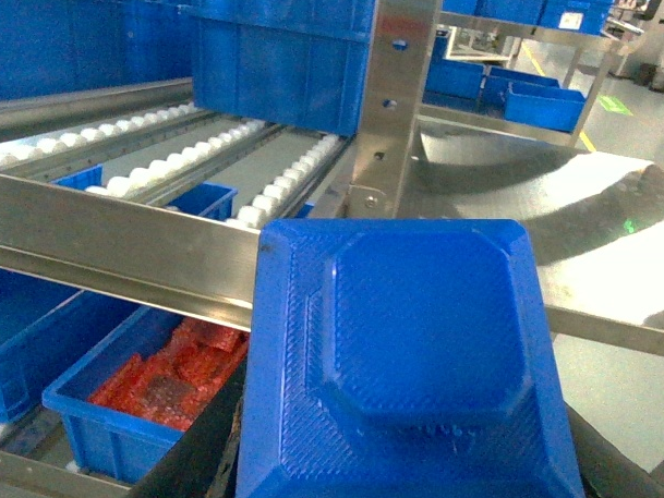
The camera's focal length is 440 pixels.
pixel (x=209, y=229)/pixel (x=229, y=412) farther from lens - pixel (x=209, y=229)
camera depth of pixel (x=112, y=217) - 14.7 in
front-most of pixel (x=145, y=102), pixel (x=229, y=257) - pixel (x=229, y=257)
